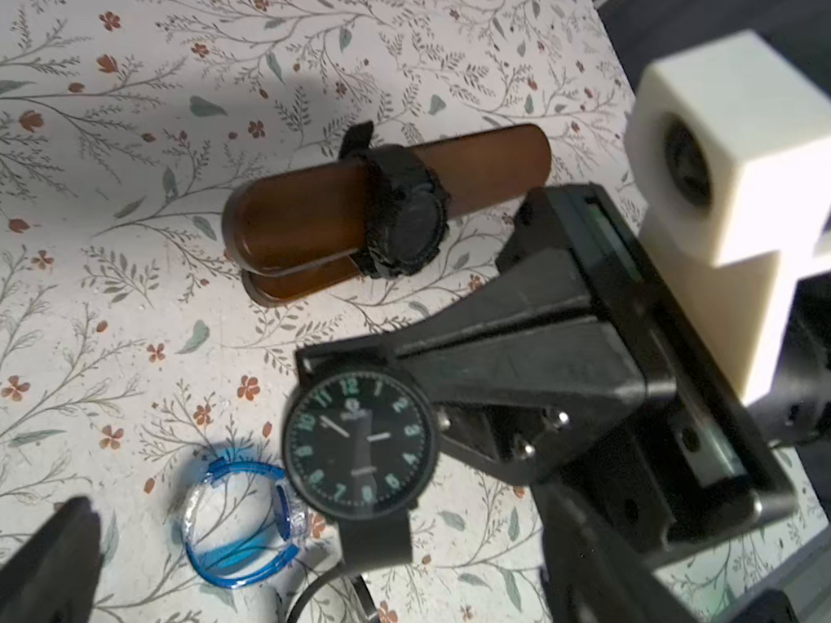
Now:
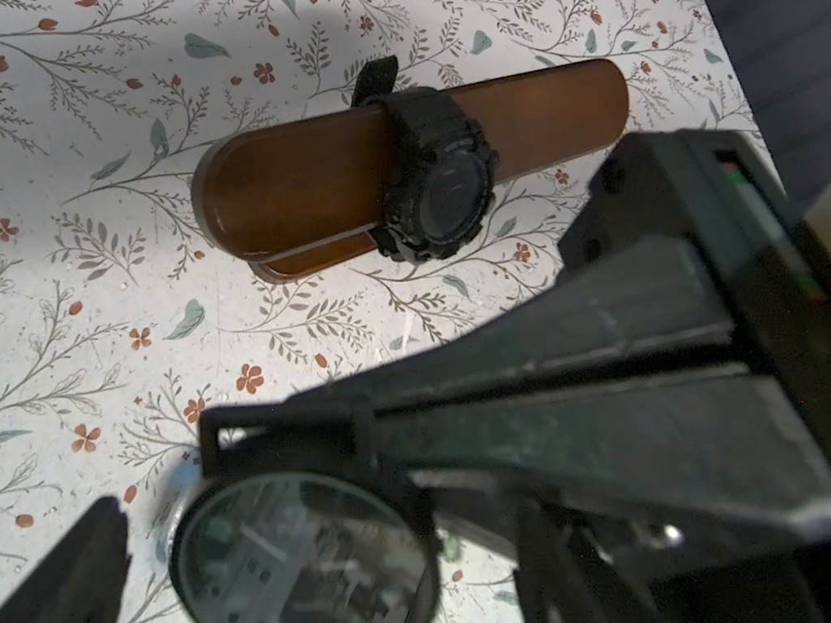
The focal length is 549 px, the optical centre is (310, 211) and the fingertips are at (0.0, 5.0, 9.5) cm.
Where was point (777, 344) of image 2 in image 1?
[614, 305]
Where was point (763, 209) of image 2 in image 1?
[612, 233]
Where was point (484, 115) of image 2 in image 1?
[439, 166]
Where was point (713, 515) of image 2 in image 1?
[578, 395]
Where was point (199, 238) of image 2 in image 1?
[204, 268]
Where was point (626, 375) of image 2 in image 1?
[533, 326]
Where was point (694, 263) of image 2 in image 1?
[570, 263]
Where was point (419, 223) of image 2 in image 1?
[393, 247]
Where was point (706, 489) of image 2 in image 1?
[573, 381]
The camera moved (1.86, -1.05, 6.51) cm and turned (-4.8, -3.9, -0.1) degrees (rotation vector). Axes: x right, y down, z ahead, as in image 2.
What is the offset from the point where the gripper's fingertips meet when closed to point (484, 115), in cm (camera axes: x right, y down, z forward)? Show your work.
Same point in image 1: (439, 166)
Lens distortion: small
Without the rotation = (439, 166) rotated by (4.8, 3.9, 0.1) degrees = (481, 118)
Parallax in x = 481 - 484 = -3 px, too small to triangulate
Depth ≈ 24.3 cm
Right of the camera ≈ 7.7 cm
Down from the camera ≈ -4.0 cm
From the fingertips = (right, down, depth) - fingertips = (7.7, -4.0, 24.3) - (0.0, 5.0, 9.5) = (7.7, -9.0, 14.8) cm
Would closing now pinch that exact spot? no
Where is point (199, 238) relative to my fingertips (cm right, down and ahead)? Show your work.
Same point in image 1: (204, 268)
Lens distortion: small
Without the rotation = (204, 268) rotated by (4.8, 3.9, 0.1) degrees = (243, 221)
Parallax in x = 243 - 199 = 44 px
Pixels from centre = 243 - 310 = -67 px
Depth = (focal length * move right - pixels from centre * move ahead) / parallax = (549 * 1.86 - (-67) * 6.51) / 44 = (1021.14 - (-436.17)) / 44 = 1457.31 / 44 = 33.1 cm
Right of the camera = (x - centre x) * depth / focal length = (199 - 310) * 33.1 / 549 = -6.7 cm
Down from the camera = (y - centre y) * depth / focal length = (238 - 211) * 33.1 / 549 = 1.6 cm
From the fingertips = (right, down, depth) - fingertips = (-6.7, 1.6, 33.1) - (0.0, 5.0, 9.5) = (-6.7, -3.4, 23.6) cm
Would closing now pinch that exact spot? no
